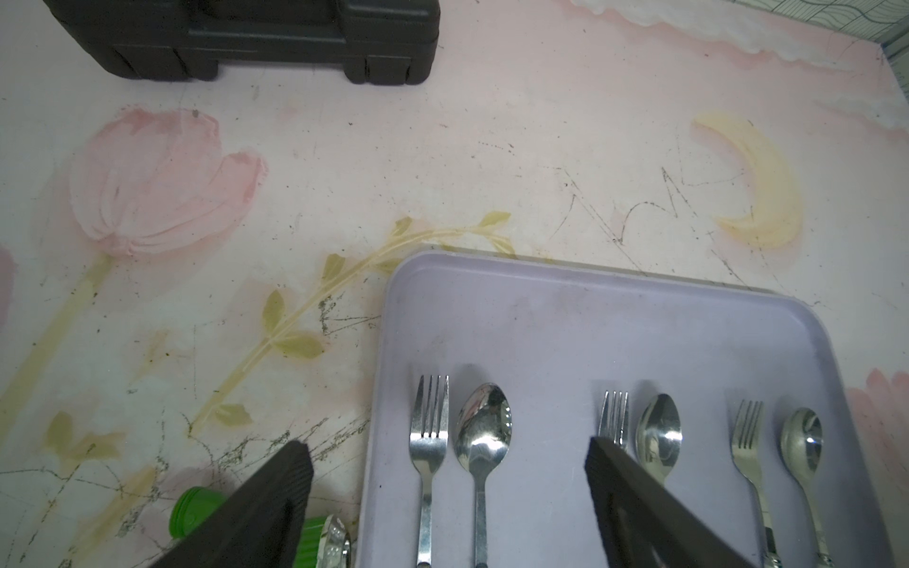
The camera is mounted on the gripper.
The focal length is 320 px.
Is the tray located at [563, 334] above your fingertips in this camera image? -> yep
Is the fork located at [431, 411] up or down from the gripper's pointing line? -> down
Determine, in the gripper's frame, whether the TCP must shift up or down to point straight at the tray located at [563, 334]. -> down
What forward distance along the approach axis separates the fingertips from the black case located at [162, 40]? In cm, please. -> 18.2
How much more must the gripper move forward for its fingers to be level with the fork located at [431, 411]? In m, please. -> 0.082
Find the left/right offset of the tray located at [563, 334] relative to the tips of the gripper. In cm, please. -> 8.6 right
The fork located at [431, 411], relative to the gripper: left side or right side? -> left
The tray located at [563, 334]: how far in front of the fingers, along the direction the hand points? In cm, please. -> 13.4
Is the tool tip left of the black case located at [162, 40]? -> nope
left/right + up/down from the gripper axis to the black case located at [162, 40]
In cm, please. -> 18.2 left, then 12.3 up
